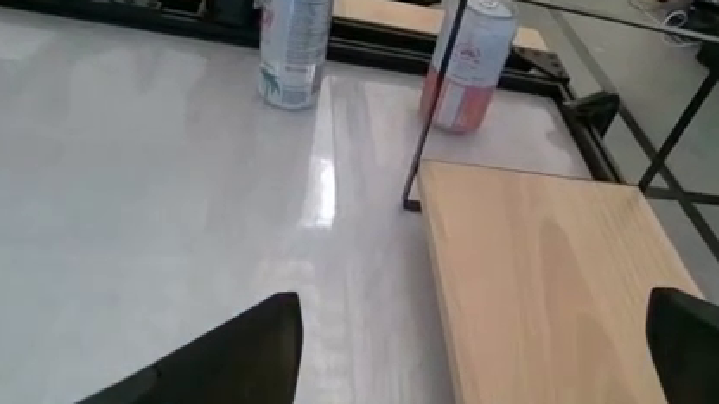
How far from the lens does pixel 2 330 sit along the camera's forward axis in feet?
1.066

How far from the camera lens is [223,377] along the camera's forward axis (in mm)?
74

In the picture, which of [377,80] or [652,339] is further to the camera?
[377,80]

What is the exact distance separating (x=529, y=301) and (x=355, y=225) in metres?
0.150

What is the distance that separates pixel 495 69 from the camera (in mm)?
500

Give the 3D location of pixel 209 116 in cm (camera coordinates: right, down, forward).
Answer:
(-12.8, -7.3, 50.6)

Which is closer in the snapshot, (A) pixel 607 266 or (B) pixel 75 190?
(A) pixel 607 266

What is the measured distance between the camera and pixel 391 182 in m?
0.481

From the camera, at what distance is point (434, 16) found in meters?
0.758

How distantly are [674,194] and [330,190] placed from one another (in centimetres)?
201.2

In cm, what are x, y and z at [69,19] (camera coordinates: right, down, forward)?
(-27.7, -17.5, 58.1)

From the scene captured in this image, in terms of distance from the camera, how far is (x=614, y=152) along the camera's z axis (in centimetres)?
56.9

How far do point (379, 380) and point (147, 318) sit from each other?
0.470 ft

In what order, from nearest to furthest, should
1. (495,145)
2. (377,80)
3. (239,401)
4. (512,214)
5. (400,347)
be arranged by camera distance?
(239,401)
(400,347)
(512,214)
(495,145)
(377,80)

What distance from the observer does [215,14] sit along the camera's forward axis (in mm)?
594

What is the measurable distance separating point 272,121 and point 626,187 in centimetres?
31.6

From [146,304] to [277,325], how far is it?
0.943 ft

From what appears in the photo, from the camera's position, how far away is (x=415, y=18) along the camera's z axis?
0.737 meters

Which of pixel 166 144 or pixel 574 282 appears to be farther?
pixel 166 144

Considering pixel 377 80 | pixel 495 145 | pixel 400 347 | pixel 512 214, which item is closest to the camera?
pixel 400 347

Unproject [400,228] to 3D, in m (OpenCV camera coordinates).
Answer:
(0.033, 0.021, 0.440)

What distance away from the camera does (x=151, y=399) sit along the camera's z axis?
0.218 ft

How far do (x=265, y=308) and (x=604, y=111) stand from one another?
0.588 meters
